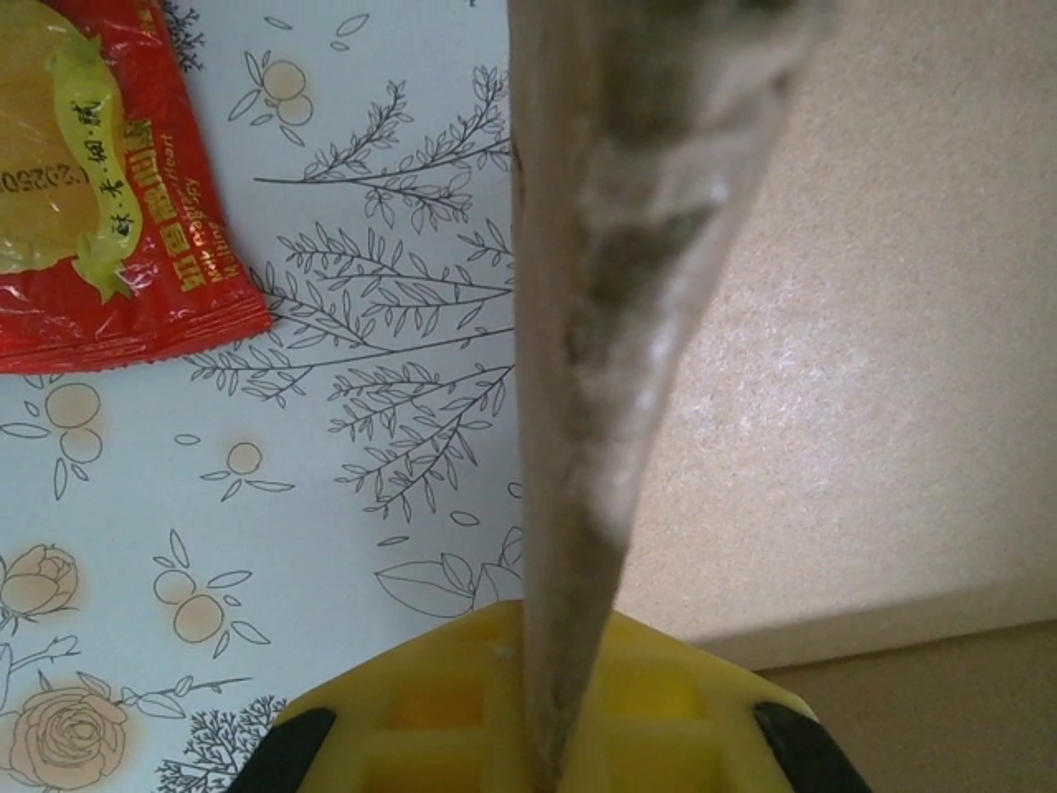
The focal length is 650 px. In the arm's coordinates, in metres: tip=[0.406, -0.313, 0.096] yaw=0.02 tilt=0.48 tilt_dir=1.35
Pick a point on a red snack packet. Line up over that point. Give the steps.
Red snack packet: pixel (123, 273)
Going straight down, the gripper lands at: (509, 533)
Gap right in the picture ≈ -0.090 m
Gap up in the picture ≈ 0.066 m
Picture right, in the arm's axes = (cos(yaw), sin(yaw)) = (cos(0.02), sin(0.02)) = (1.000, 0.020)
Picture up, in the arm's axes = (-sin(yaw), cos(yaw)) = (-0.020, 1.000)
Move = gap right × picture right + gap up × picture up = -0.090 × (1.000, 0.020) + 0.066 × (-0.020, 1.000) = (-0.091, 0.064) m
Target = tip + move = (0.406, -0.313) + (-0.091, 0.064) = (0.315, -0.249) m
Distance to move = √((-0.091)² + 0.064²) = 0.111 m
Lined up before the move (within 0.02 m)? 0.111 ≥ 0.02, so no
